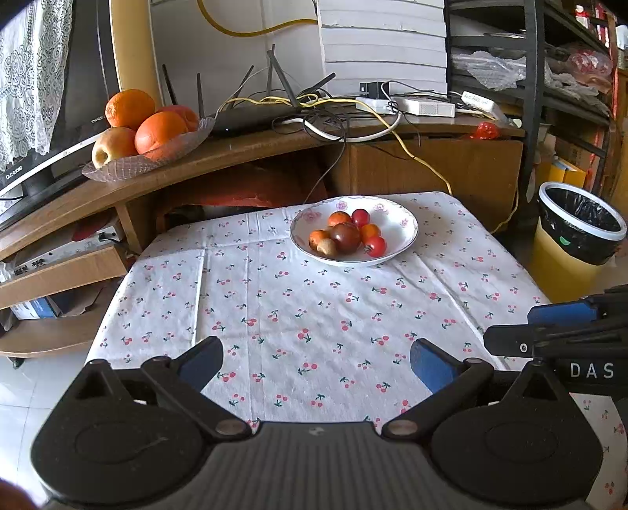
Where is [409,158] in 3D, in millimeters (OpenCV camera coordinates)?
(174, -208, 491)

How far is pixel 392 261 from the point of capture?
0.393 m

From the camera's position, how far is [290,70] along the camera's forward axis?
2.175 ft

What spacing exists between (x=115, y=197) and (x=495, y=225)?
2.643 feet

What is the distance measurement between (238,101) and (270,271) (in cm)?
48.5

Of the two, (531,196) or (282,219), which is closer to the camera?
(282,219)

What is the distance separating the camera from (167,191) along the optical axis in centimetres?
51.5

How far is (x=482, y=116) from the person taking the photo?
1.990 feet

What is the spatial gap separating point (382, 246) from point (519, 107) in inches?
44.13

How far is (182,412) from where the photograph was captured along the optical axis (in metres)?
0.064

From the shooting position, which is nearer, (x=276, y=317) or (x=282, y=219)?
(x=276, y=317)

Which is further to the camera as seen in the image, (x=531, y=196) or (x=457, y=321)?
(x=531, y=196)

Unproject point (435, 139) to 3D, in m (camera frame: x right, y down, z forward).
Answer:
(0.236, -0.260, 0.496)

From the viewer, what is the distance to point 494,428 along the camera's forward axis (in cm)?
5.2

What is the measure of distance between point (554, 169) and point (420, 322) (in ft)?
3.175

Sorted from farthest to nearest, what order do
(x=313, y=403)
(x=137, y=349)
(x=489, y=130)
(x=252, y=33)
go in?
(x=252, y=33), (x=489, y=130), (x=137, y=349), (x=313, y=403)

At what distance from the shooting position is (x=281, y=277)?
1.273 feet

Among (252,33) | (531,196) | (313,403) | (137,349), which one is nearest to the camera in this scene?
(313,403)

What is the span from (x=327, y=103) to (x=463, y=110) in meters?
0.345

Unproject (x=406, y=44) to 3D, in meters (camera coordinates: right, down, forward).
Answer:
(0.266, -0.659, 0.628)

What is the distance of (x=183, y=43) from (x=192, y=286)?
0.667 meters

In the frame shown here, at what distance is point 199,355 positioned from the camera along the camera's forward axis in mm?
111

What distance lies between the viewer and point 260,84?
0.647 m
